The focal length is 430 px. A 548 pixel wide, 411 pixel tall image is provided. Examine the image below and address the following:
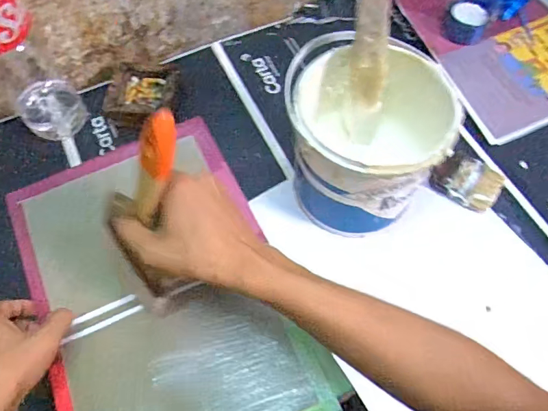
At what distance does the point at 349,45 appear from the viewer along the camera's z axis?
0.508 metres

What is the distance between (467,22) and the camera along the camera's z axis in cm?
75.3

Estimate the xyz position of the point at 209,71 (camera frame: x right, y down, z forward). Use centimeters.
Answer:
(-10.8, -22.5, 73.2)

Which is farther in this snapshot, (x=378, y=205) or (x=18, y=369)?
(x=378, y=205)

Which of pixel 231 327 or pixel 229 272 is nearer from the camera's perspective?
pixel 229 272

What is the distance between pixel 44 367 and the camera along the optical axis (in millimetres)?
366

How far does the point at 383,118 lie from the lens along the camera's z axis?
0.560 m

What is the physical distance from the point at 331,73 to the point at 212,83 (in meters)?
0.240

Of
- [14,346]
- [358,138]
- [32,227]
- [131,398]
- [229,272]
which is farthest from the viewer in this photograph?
[358,138]

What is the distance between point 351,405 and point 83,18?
2.155 feet

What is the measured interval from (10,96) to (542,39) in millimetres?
892

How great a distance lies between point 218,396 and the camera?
40.3 cm

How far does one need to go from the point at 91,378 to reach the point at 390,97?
45.5 centimetres

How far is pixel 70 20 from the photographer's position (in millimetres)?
647

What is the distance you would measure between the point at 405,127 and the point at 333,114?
104 mm

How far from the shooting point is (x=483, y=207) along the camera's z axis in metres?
0.597

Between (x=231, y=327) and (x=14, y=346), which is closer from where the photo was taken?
(x=14, y=346)

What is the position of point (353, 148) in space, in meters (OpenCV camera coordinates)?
(0.110, -0.079, 0.600)

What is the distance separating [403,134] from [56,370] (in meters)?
0.457

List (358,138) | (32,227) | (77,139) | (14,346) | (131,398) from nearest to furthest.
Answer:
1. (14,346)
2. (131,398)
3. (32,227)
4. (358,138)
5. (77,139)

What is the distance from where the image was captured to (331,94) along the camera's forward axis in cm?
57.6

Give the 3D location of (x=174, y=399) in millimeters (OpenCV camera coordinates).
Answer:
(-91, 177, 400)

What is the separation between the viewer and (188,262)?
31.7 centimetres
